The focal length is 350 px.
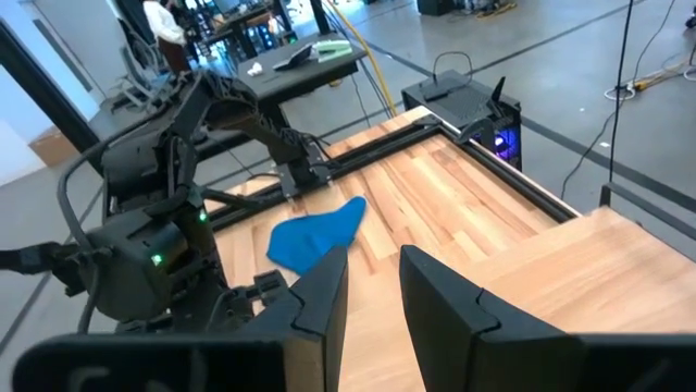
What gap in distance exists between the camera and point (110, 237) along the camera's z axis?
0.264 metres

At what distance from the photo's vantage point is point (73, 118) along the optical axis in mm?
667

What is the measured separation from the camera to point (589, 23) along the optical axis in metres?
3.181

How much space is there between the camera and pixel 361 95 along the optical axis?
3.327 m

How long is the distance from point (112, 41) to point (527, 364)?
6.206 m

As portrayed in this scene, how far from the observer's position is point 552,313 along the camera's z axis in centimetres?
32.9

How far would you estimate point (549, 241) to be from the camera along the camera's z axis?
1.290ft

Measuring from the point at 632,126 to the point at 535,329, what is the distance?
2.472 m

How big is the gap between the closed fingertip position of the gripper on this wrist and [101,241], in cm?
25.1

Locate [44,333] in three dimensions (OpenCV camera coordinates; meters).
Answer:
(-1.811, 0.812, 2.109)

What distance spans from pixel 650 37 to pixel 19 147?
22.122 ft

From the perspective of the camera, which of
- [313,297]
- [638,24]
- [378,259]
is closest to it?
[313,297]

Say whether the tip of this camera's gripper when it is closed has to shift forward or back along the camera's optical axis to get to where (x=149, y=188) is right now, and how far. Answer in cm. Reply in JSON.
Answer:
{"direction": "forward", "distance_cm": 21.2}

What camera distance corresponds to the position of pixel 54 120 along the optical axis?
654 millimetres

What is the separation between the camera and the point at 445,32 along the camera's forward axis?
4166 mm

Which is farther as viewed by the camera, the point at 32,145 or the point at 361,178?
the point at 32,145

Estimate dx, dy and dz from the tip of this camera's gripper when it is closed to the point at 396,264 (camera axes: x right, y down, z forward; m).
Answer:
(0.081, 0.097, 0.518)

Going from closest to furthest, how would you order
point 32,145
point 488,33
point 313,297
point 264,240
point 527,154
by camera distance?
point 313,297 < point 264,240 < point 527,154 < point 488,33 < point 32,145

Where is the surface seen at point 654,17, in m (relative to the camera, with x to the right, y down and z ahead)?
(2.490, -1.452, 2.817)

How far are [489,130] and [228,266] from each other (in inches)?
26.44

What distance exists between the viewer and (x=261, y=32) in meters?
3.573

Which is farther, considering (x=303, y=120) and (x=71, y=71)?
(x=71, y=71)

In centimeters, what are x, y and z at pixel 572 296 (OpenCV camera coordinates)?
(21.9, 9.4, 33.6)

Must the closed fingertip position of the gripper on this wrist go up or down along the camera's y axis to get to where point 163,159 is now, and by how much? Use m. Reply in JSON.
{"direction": "up", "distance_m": 0.054}

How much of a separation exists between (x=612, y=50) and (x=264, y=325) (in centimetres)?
354.2

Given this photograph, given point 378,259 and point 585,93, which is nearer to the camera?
point 378,259

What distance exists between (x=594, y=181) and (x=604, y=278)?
5.609ft
